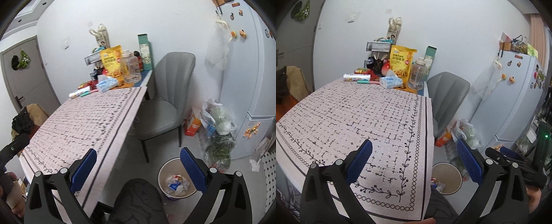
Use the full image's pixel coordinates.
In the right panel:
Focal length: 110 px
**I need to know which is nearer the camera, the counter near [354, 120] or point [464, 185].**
the counter near [354, 120]

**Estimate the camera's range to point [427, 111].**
53.6 cm

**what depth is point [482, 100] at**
107.0 cm

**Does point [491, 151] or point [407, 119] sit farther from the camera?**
point [407, 119]

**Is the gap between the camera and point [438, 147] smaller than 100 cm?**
no

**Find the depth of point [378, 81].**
71.5 cm

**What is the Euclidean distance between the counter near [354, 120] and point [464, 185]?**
124.3 cm

